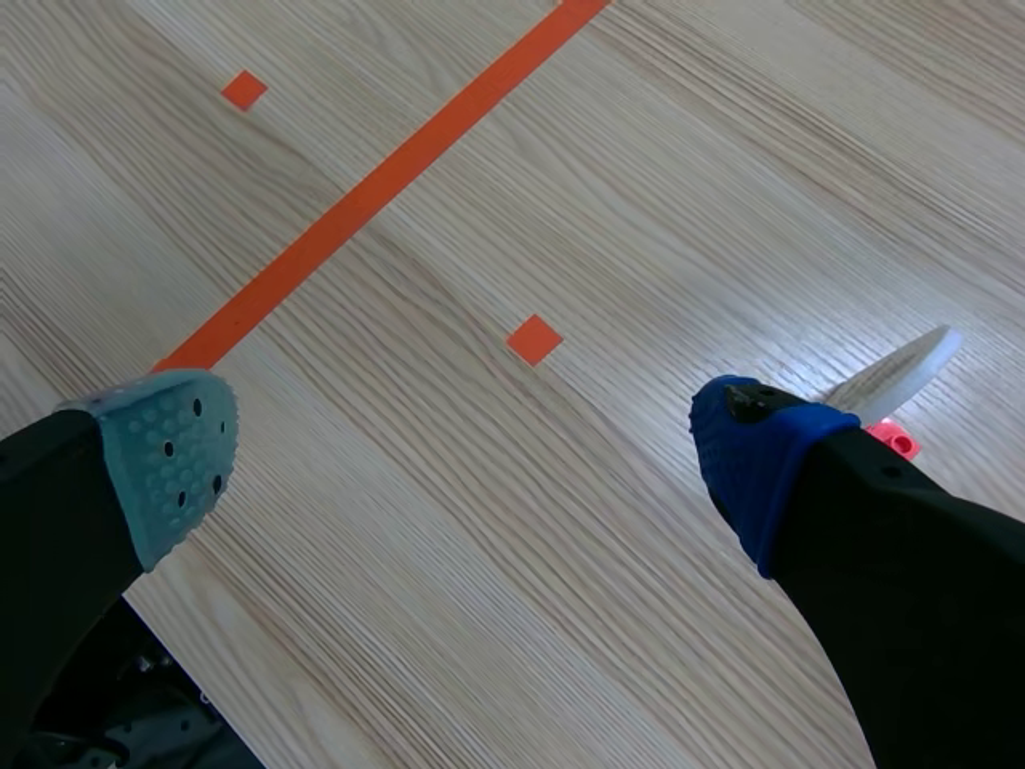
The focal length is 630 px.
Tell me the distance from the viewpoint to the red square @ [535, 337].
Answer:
29.8 centimeters.
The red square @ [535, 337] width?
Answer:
1.9 centimeters.
